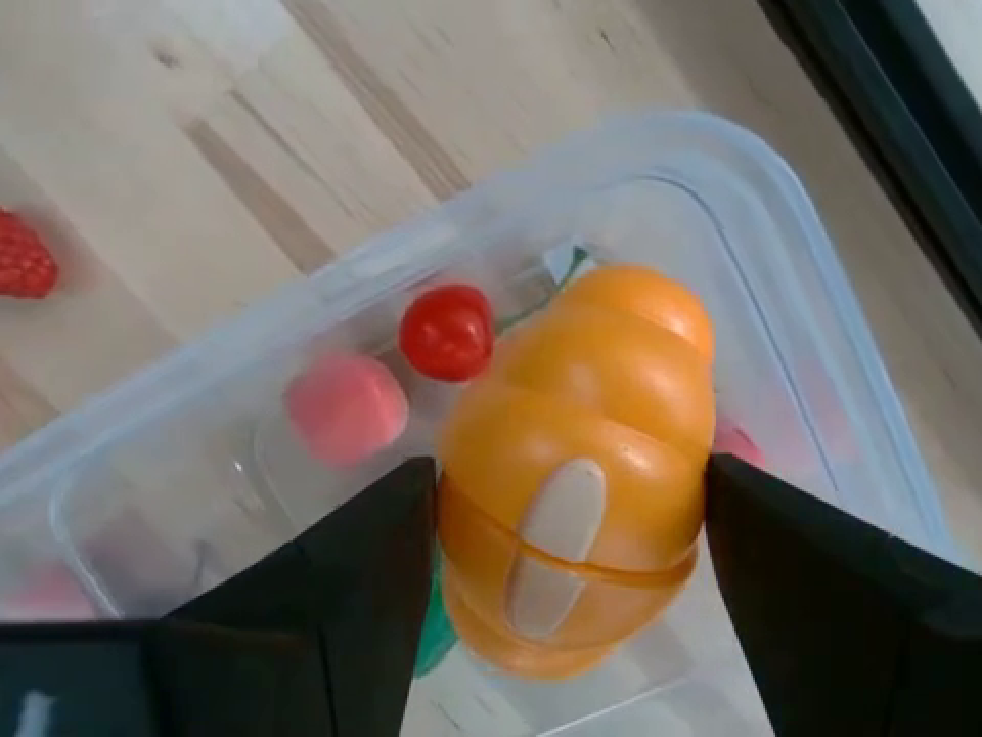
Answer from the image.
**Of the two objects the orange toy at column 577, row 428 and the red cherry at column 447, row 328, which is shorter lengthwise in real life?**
the red cherry

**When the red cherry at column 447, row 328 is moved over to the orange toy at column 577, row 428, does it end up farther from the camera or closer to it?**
closer

